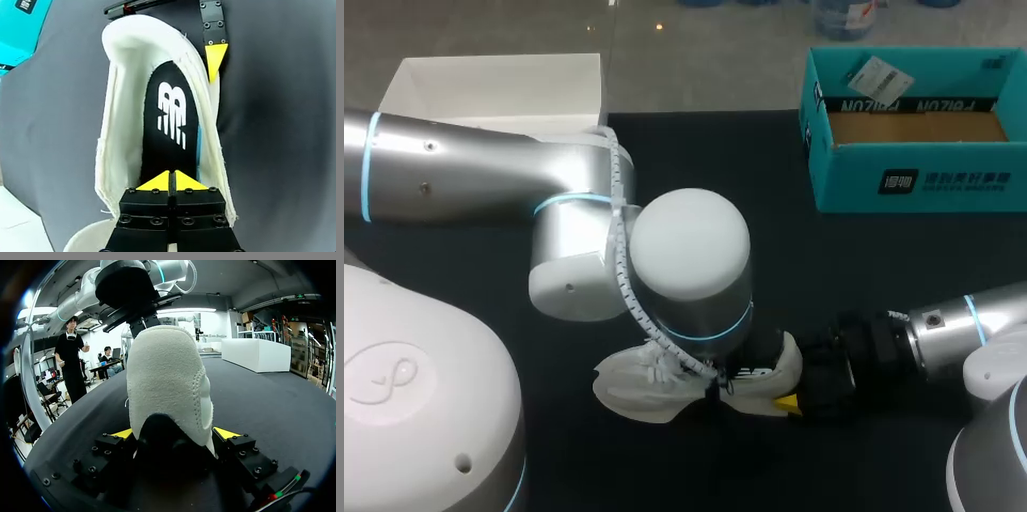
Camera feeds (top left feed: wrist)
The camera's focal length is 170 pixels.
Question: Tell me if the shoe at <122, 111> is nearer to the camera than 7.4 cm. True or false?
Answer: false

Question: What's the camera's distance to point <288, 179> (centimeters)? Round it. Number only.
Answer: 15

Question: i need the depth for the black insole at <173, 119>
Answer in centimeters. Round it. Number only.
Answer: 16

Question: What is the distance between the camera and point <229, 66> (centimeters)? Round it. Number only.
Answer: 17

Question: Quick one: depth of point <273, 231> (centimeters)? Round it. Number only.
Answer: 16

